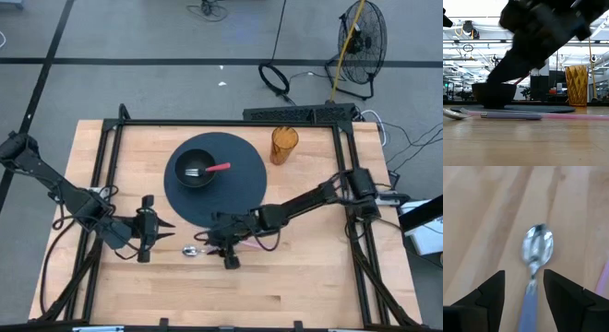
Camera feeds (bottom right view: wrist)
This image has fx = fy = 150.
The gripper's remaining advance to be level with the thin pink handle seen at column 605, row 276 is 0.04 m.
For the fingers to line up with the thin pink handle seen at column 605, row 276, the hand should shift 0.09 m right.
